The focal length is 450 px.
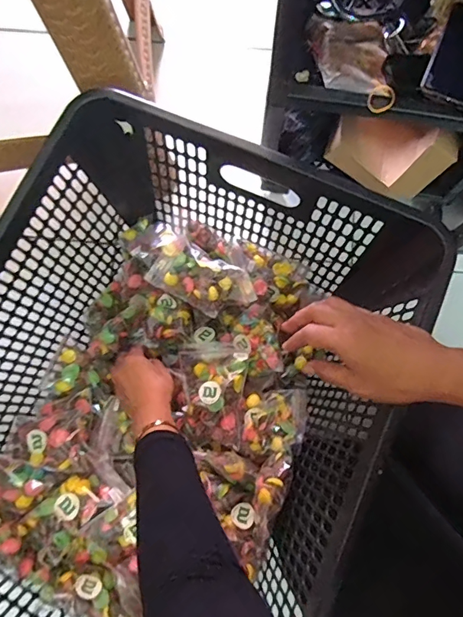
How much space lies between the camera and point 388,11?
552mm

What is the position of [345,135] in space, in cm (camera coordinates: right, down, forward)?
(18.4, -28.1, 73.1)

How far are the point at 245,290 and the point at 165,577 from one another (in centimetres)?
36.0

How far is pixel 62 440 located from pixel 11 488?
0.267 ft

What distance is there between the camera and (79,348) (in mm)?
662

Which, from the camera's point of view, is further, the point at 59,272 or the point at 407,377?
the point at 59,272

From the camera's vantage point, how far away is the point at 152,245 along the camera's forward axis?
651 mm

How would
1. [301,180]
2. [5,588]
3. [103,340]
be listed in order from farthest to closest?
1. [103,340]
2. [5,588]
3. [301,180]

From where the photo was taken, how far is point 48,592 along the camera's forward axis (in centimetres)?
52.0

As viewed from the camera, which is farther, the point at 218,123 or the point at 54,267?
the point at 218,123

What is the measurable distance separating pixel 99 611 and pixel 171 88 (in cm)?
86.5

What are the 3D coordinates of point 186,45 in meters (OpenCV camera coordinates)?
(-0.081, -0.480, 0.822)

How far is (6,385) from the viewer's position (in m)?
0.55

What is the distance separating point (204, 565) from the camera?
0.35 meters

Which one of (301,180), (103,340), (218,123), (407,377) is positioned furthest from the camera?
(218,123)

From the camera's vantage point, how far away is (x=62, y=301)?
23.40 inches

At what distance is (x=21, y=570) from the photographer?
0.53m

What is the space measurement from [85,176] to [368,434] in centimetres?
41.7

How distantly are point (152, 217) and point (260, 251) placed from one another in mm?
169

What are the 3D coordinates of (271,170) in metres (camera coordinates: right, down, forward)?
(0.042, -0.145, 0.471)

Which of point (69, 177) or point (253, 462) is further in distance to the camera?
point (253, 462)

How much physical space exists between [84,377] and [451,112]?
56.3cm

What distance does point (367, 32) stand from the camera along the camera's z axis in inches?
21.53
